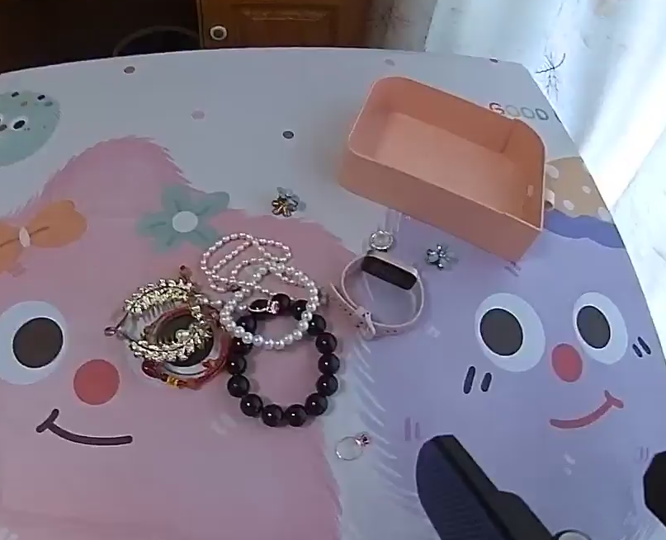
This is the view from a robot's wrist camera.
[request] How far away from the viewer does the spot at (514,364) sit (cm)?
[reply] 38.8 cm.
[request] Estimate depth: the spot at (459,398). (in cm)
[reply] 36.6 cm.
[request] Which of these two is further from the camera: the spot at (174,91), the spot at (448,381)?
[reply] The spot at (174,91).
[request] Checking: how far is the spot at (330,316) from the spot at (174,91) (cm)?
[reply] 29.4 cm.
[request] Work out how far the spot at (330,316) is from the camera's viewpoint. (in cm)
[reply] 38.4 cm.
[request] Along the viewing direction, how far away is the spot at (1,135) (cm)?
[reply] 43.0 cm.
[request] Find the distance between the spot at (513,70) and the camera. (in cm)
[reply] 61.3 cm.
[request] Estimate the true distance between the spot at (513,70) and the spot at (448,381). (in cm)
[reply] 44.8 cm.
